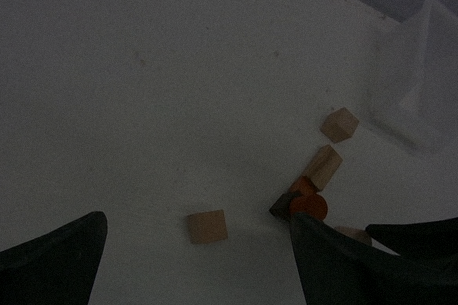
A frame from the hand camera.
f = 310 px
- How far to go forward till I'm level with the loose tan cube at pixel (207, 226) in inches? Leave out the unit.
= 3.5
